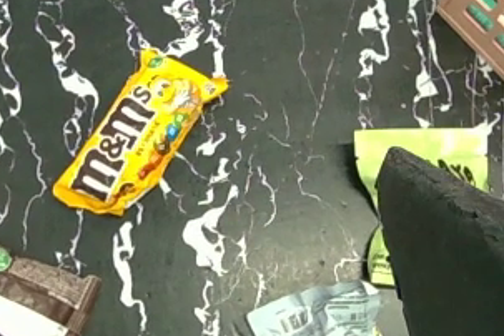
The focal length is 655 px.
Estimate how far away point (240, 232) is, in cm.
42.1
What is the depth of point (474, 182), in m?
0.421
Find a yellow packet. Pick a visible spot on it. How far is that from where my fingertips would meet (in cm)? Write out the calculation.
Where the fingertips would meet: pixel (180, 162), depth ≈ 14.9 cm
Yellow packet: pixel (140, 130), depth ≈ 42.0 cm
Ahead = object depth − fingertip depth = 42.0 − 14.9 = 27.1 cm
Right of the fingertips ≈ -2.9 cm
Down from the fingertips ≈ 1.4 cm
Straight-line distance = √(ahead² + right² + down²) = √(27.1² + (-2.9)² + 1.4²) = 27.3 cm
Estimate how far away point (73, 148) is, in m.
0.445
